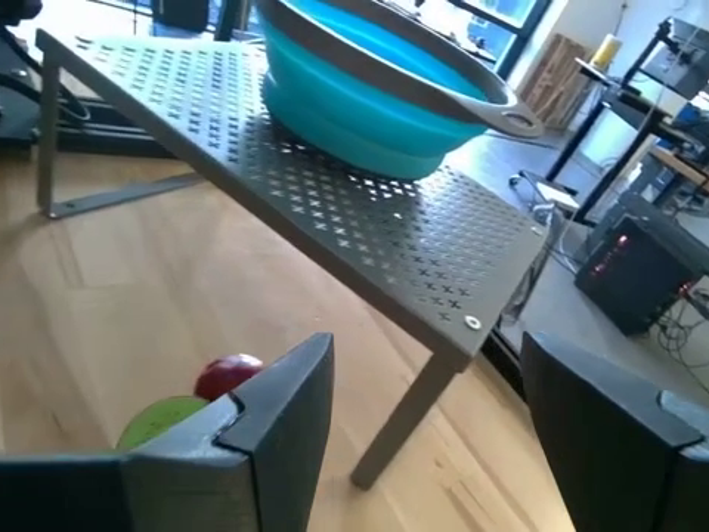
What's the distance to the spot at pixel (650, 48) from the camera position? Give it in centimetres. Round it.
About 269 centimetres.
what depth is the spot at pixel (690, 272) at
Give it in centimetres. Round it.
About 235 centimetres from the camera.
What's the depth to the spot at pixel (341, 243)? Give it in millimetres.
252 millimetres from the camera.
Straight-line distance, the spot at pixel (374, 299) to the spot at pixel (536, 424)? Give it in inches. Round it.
Estimated: 6 inches.
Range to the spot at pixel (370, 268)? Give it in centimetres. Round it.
Roughly 24 centimetres.
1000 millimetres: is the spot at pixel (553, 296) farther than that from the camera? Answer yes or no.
yes
